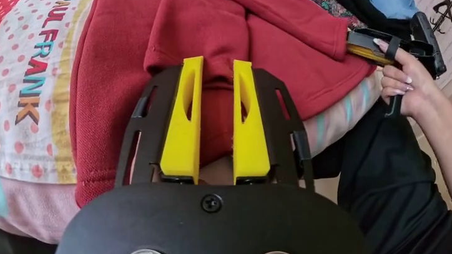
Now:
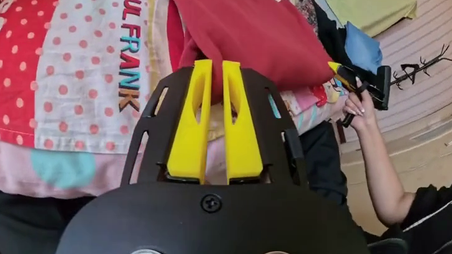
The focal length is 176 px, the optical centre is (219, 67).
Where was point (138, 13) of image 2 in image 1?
[60, 18]
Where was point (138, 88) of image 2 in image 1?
[39, 94]
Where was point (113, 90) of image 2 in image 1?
[13, 101]
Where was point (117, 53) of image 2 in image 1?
[27, 60]
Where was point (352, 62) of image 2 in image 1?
[384, 15]
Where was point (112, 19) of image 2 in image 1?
[32, 30]
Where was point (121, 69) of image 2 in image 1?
[26, 76]
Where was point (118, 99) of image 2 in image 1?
[17, 110]
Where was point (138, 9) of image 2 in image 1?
[62, 15]
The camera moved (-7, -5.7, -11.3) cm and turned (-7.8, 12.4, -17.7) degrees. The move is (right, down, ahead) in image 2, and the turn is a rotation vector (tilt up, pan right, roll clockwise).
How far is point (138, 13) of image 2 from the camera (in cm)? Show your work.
Match in image 1: (60, 18)
Lens distortion: too large to triangulate
Estimated depth ~ 20.7 cm
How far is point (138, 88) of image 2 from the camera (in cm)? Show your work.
Match in image 1: (39, 94)
Lens distortion: too large to triangulate
Estimated depth ~ 17.3 cm
